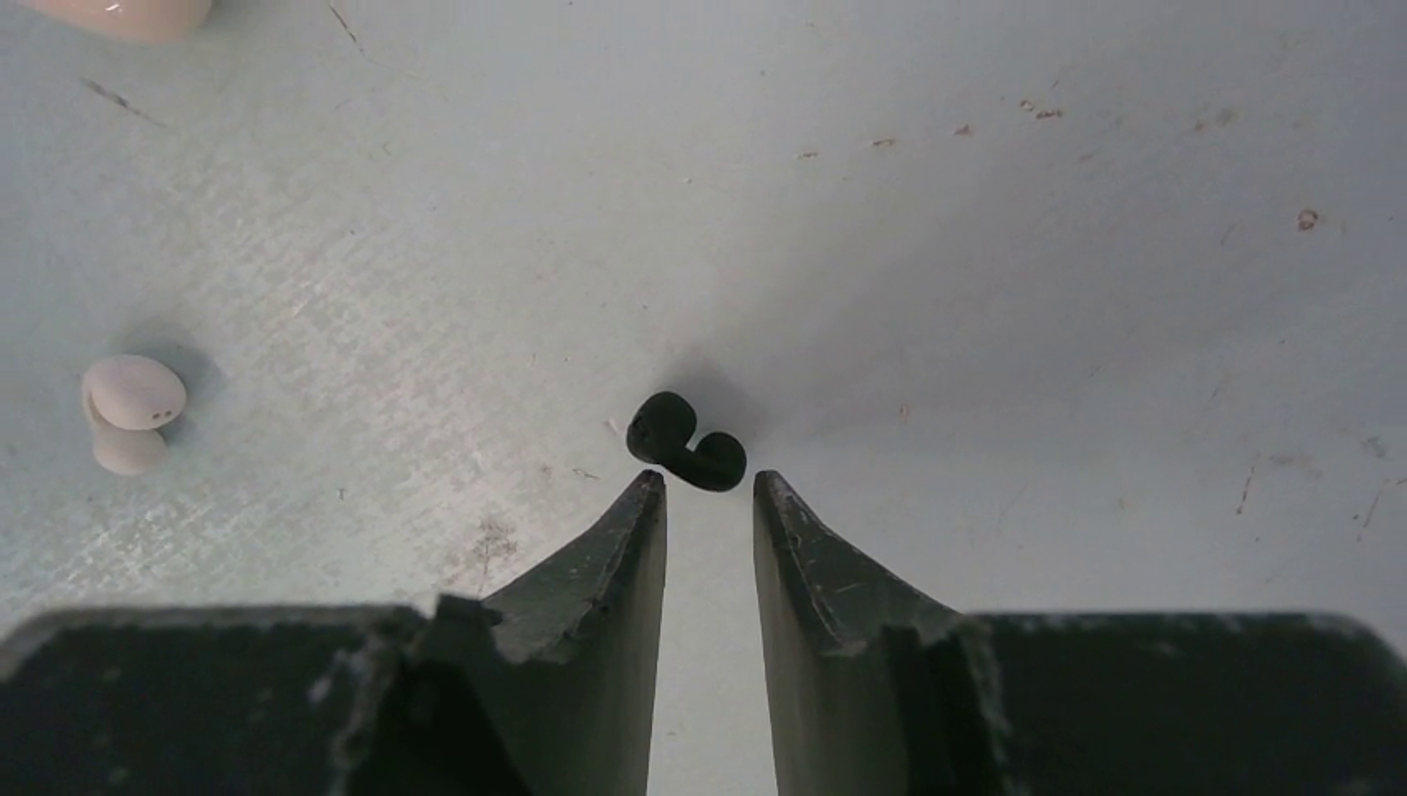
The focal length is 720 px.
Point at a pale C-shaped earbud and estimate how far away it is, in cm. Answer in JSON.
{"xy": [133, 390], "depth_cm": 15.3}
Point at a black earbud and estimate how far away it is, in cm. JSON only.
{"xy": [710, 465], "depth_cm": 15.6}
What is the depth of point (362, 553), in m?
0.177
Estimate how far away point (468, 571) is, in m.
0.177
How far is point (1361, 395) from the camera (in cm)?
15.1
